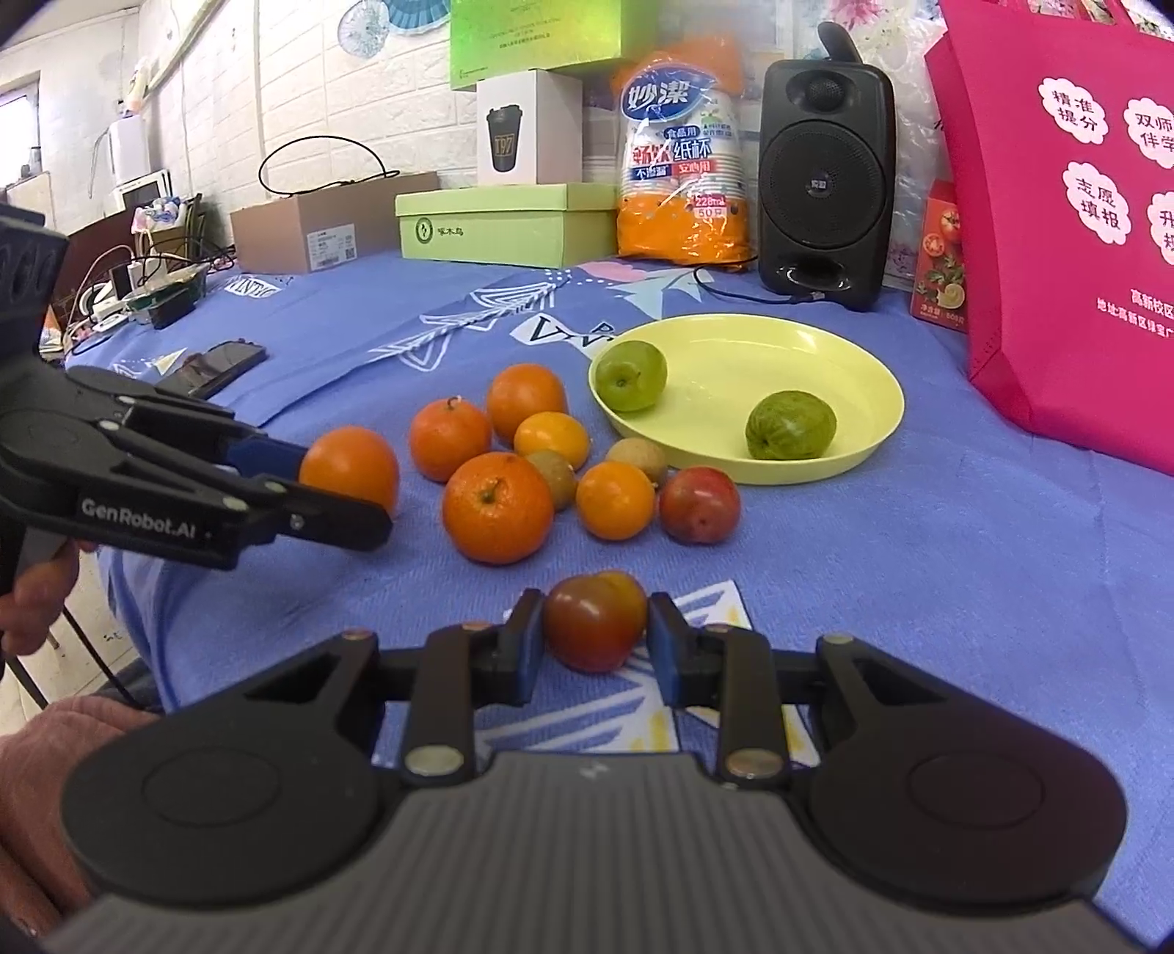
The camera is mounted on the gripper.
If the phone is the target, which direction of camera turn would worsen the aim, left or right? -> Right.
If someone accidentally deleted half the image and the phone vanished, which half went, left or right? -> Left.
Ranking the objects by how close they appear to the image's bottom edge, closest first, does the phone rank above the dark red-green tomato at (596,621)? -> No.
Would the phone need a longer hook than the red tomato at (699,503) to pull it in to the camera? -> Yes.
